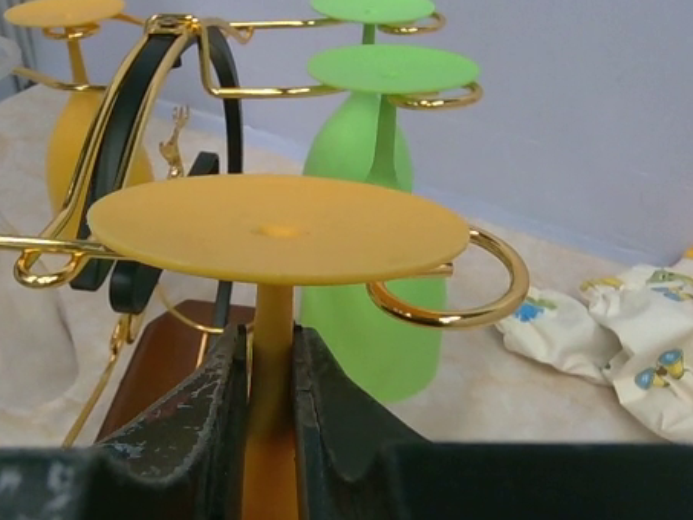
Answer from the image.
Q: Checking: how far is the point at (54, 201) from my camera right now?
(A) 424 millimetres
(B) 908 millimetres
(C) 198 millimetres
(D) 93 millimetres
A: (A)
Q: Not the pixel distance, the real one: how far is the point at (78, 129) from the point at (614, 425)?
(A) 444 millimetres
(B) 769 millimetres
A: (A)
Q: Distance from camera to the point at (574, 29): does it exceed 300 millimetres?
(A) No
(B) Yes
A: (B)
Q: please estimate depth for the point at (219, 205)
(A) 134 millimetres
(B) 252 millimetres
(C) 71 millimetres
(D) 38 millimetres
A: (A)
